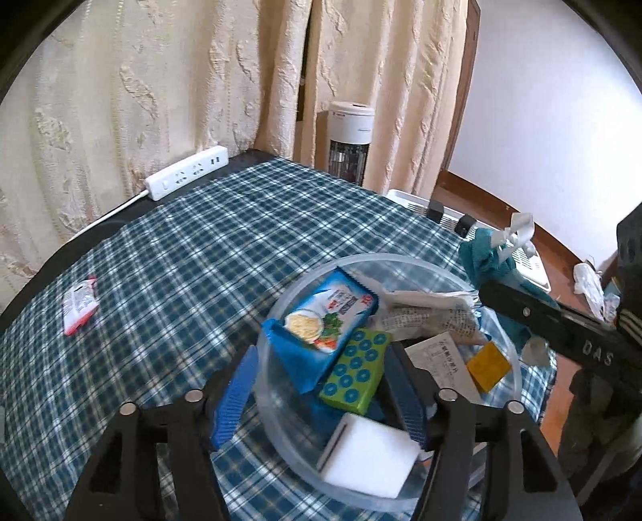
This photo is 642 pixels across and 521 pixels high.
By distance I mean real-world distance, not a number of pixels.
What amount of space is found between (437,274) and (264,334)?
179mm

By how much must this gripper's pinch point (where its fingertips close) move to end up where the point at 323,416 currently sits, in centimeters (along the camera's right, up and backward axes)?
(0.1, -5.7, -1.9)

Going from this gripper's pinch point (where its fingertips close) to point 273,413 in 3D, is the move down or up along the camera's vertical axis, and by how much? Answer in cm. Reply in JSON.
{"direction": "down", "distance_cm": 4.9}

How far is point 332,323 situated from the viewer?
6.97 inches

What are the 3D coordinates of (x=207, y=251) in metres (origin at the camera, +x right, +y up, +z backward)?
(-0.143, 0.037, -0.280)

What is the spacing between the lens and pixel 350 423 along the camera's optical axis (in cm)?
12.2

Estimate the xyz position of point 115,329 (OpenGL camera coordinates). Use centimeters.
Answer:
(-22.6, -5.2, -19.5)

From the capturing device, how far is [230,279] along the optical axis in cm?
25.3

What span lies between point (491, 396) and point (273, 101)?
0.607 m

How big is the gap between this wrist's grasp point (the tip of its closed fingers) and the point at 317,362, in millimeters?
32

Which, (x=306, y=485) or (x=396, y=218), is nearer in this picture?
(x=306, y=485)

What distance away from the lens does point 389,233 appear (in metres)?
0.323

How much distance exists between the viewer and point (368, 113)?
493 millimetres

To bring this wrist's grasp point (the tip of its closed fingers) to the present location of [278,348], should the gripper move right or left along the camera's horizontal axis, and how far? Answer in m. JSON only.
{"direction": "left", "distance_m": 0.031}

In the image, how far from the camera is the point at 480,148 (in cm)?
179.6

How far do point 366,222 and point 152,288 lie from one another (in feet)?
0.949

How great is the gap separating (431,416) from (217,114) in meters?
0.548

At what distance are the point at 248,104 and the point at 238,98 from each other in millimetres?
28

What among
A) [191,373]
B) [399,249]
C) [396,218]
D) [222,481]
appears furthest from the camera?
[396,218]

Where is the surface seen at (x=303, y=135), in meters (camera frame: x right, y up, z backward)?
(-0.049, 0.371, -0.546)

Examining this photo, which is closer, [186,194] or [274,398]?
[274,398]

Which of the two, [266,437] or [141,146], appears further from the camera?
[141,146]

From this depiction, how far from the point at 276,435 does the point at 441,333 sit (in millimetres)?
145

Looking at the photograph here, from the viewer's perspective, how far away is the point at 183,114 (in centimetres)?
33.2

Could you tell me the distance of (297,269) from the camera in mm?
267

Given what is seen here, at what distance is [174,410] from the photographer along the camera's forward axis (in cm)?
6.3

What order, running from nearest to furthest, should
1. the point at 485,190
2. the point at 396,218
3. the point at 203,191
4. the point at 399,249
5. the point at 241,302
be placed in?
the point at 241,302 → the point at 399,249 → the point at 396,218 → the point at 203,191 → the point at 485,190
